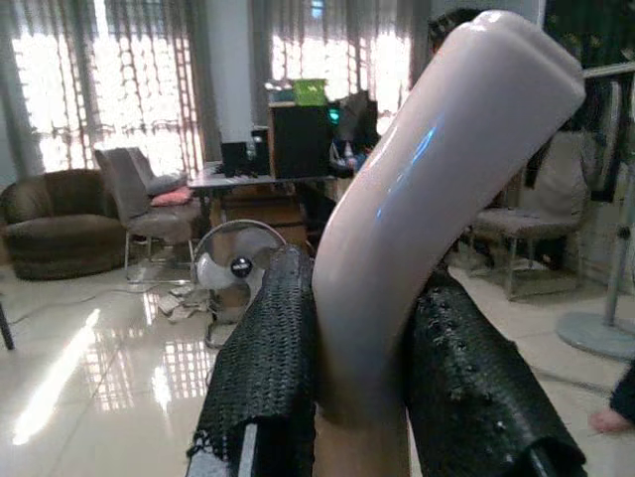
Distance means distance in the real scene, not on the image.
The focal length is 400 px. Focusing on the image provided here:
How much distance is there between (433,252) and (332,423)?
0.131ft

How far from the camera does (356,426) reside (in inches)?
3.16

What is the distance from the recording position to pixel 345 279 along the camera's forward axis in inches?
2.91

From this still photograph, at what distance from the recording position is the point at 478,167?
7.0 cm

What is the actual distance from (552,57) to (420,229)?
3.6 cm

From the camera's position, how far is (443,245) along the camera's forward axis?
7.4cm

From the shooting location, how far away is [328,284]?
0.077m

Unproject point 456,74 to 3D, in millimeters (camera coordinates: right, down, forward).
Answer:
(24, -28, 70)

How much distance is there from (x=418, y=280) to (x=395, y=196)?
1.6 centimetres

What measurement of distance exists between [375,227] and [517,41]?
0.127 ft

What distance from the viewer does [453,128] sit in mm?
69

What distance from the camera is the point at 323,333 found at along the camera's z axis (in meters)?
0.078

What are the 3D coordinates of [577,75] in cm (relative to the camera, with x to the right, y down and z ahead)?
(4.6, -2.8, 7.1)

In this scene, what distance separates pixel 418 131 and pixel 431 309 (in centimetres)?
3.2

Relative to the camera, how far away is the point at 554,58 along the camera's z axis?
2.69 inches

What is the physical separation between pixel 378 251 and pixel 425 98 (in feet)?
0.096

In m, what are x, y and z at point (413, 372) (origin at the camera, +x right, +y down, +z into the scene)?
(0.017, 0.025, 0.073)

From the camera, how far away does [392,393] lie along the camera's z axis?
7.9cm
